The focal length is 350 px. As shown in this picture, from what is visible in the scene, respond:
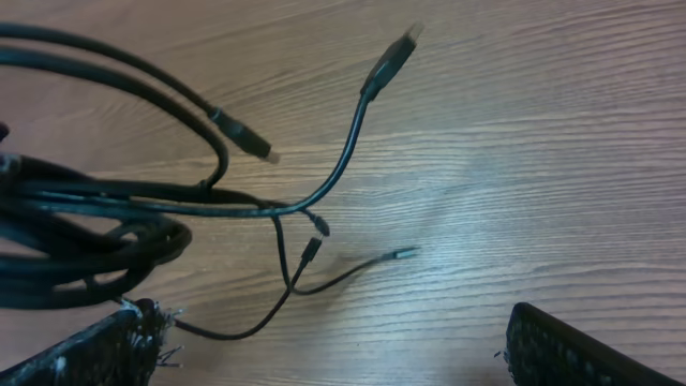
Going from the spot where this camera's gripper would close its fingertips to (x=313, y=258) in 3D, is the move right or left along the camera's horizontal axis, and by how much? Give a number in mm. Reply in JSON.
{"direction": "left", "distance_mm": 31}

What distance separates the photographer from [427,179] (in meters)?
0.41

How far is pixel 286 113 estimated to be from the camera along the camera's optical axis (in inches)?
19.06

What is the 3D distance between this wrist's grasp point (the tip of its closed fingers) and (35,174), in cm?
12.0

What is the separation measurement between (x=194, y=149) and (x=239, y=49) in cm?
17.1

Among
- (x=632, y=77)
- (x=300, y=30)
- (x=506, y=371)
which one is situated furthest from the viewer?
(x=300, y=30)

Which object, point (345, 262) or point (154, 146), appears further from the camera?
point (154, 146)

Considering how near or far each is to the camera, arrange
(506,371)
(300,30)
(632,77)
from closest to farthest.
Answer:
1. (506,371)
2. (632,77)
3. (300,30)

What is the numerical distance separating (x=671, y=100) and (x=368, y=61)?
1.095 feet

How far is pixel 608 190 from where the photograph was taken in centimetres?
35.0

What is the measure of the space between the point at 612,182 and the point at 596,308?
12.7 centimetres

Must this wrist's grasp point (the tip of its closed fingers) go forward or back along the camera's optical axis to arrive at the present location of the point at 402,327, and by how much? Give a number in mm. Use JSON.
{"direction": "forward", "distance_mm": 277}

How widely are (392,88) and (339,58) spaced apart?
93mm

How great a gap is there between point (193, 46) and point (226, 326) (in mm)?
442

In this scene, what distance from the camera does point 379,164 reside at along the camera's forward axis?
426 millimetres

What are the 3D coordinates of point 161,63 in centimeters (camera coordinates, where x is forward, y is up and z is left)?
(58.2, 21.4, 30.1)

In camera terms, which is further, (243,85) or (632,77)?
(243,85)

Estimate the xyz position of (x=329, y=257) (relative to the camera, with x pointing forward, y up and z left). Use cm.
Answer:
(41.5, -8.0, 1.2)

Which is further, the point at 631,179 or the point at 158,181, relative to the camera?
the point at 158,181

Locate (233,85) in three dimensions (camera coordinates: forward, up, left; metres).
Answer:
(0.525, 0.160, 0.161)

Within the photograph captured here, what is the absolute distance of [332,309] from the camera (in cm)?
39.8

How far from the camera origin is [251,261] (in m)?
0.44

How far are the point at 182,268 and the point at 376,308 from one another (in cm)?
26.8

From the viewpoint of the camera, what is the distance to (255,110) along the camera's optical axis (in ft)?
1.64

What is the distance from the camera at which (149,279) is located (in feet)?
1.57

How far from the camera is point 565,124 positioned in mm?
378

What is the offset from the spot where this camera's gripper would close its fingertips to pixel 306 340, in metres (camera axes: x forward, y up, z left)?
(0.303, -0.137, 0.038)
